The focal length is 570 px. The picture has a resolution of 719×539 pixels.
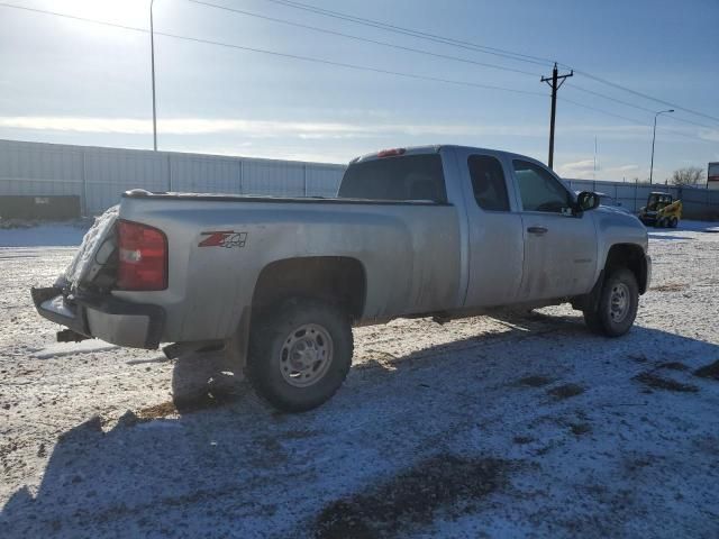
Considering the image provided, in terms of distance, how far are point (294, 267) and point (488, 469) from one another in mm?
1890

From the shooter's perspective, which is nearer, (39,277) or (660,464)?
(660,464)

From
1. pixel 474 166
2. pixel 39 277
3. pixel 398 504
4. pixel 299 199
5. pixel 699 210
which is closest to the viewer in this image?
pixel 398 504

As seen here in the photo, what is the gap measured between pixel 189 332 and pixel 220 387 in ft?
3.71

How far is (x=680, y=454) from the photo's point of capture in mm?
3564

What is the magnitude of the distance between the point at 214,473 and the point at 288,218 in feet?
5.47

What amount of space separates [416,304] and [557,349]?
2.15 m

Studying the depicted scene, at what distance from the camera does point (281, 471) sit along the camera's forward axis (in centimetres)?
328

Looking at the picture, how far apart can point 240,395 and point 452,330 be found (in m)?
3.11

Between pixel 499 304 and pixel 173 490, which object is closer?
pixel 173 490

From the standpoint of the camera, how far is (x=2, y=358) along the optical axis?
5.04 meters

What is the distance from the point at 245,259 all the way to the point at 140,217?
68cm

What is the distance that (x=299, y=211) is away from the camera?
3928mm

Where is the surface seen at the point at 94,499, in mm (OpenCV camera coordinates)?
(-1363, 1183, 2922)

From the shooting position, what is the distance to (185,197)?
3521 mm

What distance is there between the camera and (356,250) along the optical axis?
4.18m

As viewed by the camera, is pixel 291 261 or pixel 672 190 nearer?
pixel 291 261

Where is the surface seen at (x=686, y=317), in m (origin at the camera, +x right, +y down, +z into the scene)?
(4.38, 0.64, 7.59)

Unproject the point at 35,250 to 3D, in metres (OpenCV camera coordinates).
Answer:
(-8.10, -0.46, 14.18)

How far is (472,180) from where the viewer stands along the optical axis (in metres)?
5.21

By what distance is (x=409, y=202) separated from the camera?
4.62m

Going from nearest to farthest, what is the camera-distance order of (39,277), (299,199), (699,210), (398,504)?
(398,504), (299,199), (39,277), (699,210)

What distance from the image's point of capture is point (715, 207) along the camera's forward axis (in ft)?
180
